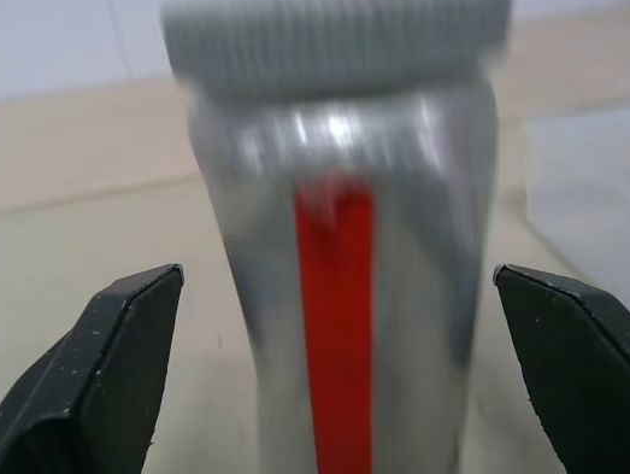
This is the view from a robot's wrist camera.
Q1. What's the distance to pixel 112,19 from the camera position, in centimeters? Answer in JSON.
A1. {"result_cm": 60.6}

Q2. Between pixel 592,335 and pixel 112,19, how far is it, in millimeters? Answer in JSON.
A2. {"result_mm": 682}

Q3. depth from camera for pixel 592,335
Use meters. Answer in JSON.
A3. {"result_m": 0.072}

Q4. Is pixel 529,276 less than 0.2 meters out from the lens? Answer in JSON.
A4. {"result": true}

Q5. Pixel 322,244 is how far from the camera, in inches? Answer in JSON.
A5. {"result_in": 2.6}

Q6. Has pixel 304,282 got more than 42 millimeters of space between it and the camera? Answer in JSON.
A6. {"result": true}

